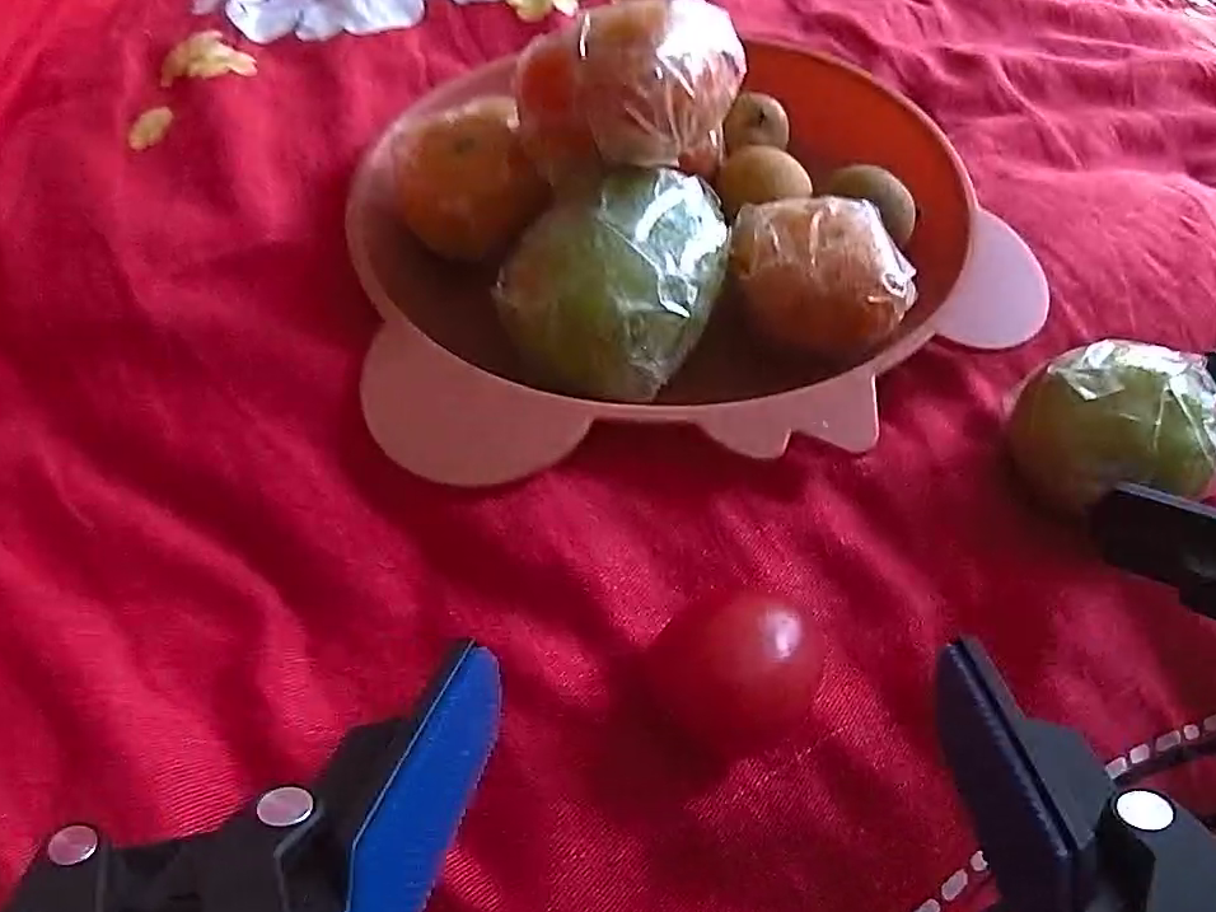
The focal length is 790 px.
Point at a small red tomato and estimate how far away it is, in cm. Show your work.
Position in the image: (735, 662)
Edge pixels: (667, 709), (809, 628)
Apparent size = sqrt((809 - 667)^2 + (709 - 628)^2) = 163 px
Physical size ≈ 2.7 cm
Distance = focal length * physical size / apparent size = 790 * 2.7 / 163 = 13.1 cm
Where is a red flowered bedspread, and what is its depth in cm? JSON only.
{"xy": [57, 529], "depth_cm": 11.9}
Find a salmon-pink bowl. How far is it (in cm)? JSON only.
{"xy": [453, 415], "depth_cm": 14.0}
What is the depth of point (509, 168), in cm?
15.7
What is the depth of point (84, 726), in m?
0.098
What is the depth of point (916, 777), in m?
0.129
